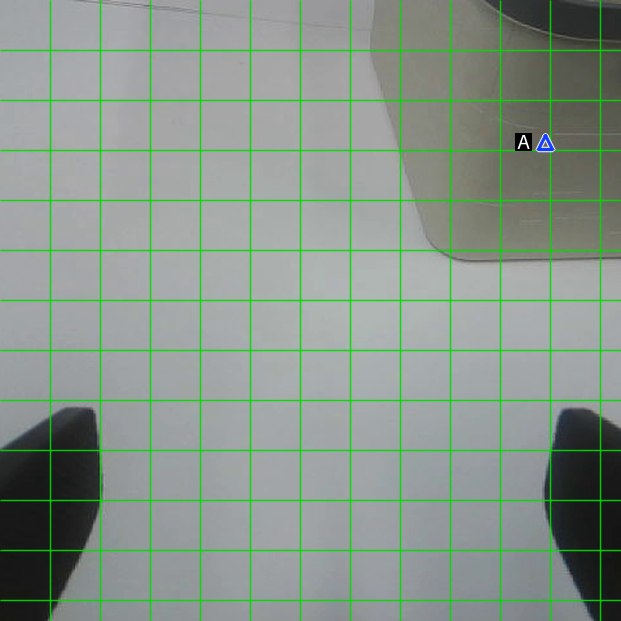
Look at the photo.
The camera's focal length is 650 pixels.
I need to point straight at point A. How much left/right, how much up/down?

right by 13.6 cm; up by 1.5 cm

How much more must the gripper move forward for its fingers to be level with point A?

28.6 cm

